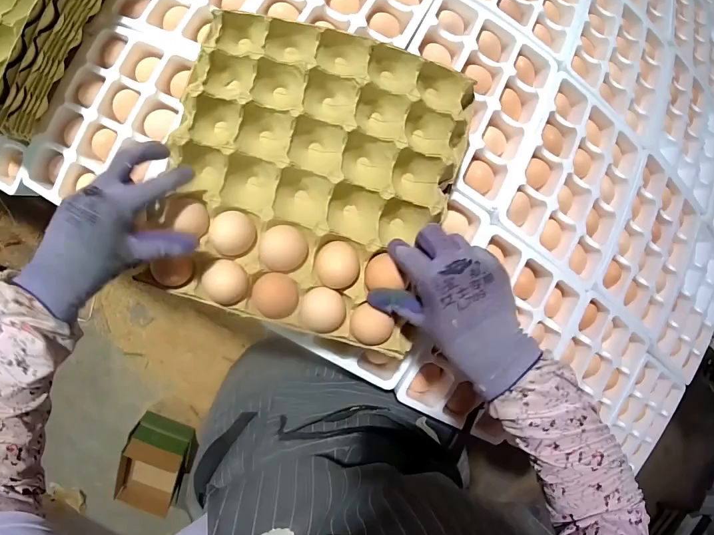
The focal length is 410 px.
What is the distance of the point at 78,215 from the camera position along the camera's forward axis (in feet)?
0.821

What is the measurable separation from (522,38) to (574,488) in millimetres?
511

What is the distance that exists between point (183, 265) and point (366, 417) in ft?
0.773

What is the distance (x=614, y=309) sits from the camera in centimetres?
52.1

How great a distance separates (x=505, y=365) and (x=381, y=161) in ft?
0.717

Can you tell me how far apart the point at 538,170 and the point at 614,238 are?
14.7 centimetres

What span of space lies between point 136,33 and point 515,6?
506 millimetres

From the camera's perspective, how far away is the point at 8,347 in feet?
0.691

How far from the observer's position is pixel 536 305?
1.618 ft

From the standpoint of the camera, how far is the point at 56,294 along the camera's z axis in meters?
0.233

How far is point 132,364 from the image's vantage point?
1278mm

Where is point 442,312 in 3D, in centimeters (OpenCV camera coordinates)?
(6.5, 3.3, 30.2)

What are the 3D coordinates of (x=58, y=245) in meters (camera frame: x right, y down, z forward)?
(-0.218, -0.019, 0.244)

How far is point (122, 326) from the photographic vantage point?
1254mm

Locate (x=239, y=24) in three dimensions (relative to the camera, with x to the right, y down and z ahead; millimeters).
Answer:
(-108, -251, 352)

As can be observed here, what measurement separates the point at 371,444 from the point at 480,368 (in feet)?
0.453

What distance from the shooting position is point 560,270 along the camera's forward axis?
492mm

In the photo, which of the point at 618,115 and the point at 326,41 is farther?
the point at 618,115

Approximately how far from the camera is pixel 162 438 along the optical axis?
4.040ft
